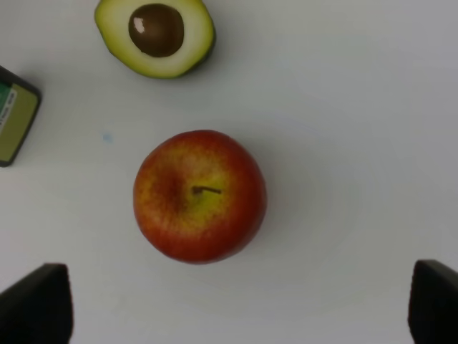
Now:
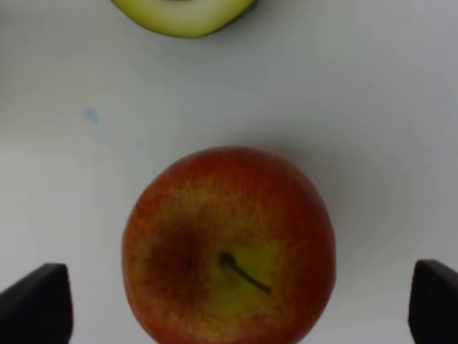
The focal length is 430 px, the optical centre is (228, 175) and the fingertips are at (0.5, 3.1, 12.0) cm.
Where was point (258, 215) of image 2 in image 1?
[213, 158]
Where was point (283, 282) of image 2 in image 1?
[229, 194]
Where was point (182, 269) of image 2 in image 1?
[170, 194]
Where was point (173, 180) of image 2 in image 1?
[163, 146]
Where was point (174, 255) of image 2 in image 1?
[165, 186]
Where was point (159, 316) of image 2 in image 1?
[157, 221]
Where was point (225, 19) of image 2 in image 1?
[191, 64]
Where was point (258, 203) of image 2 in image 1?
[212, 151]
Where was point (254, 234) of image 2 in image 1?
[211, 170]
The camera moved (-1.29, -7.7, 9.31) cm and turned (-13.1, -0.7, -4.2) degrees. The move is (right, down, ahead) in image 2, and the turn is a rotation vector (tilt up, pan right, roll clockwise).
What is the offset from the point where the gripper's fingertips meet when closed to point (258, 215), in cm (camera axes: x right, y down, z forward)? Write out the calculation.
Match in image 1: (213, 158)
Lens distortion: small
Corrected for the turn = (213, 158) rotated by (13.1, 0.7, 4.2) degrees = (223, 56)
Disparity in y = 56 - 215 = -159 px
Pixels from centre = 56 - 175 = -119 px
Depth = (focal length × move down - pixels from centre × move ahead) / disparity = (430 × (-7.7) - (-119) × 9.31) / (-159) = (-3311 - (-1107.89)) / (-159) = -2203.11 / (-159) = 13.9 cm
Right of the camera = (x - centre x) × depth / focal length = (258 - 228) × 13.9 / 430 = 1.0 cm
Down from the camera = (y - centre y) × depth / focal length = (215 - 175) × 13.9 / 430 = 1.3 cm
From the fingertips = (right, down, depth) - fingertips = (1.0, 1.3, 13.9) - (0.5, 3.1, 12.0) = (0.5, -1.8, 1.9) cm
Between the fingers? no
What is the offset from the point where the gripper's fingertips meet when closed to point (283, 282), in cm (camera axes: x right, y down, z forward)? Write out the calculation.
Match in image 1: (229, 194)
Lens distortion: small
Corrected for the turn = (229, 194) rotated by (13.1, 0.7, 4.2) degrees = (237, 95)
Disparity in y = 95 - 282 = -187 px
Pixels from centre = 95 - 175 = -80 px
Depth = (focal length × move down - pixels from centre × move ahead) / disparity = (430 × (-7.7) - (-80) × 9.31) / (-187) = (-3311 - (-744.8)) / (-187) = -2566.2 / (-187) = 13.7 cm
Right of the camera = (x - centre x) × depth / focal length = (283 - 228) × 13.7 / 430 = 1.8 cm
Down from the camera = (y - centre y) × depth / focal length = (282 - 175) × 13.7 / 430 = 3.4 cm
From the fingertips = (right, down, depth) - fingertips = (1.8, 3.4, 13.7) - (0.5, 3.1, 12.0) = (1.3, 0.3, 1.7) cm
Between the fingers? maybe
